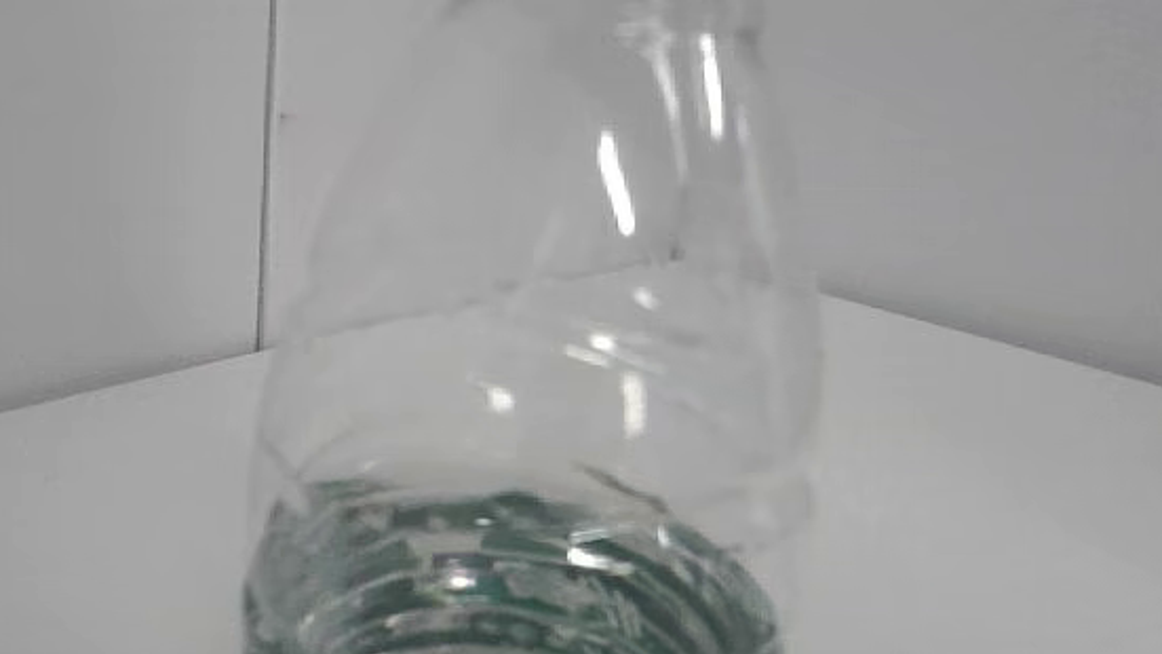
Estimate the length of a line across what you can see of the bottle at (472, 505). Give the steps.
True size ~ 18.6 cm
Edges: (256, 500), (804, 513)
Size in pixels = sqrt((804 - 256)**2 + (513 - 500)**2) = 548 px
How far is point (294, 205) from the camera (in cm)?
42.1
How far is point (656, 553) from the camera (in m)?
0.321
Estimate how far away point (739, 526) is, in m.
0.349
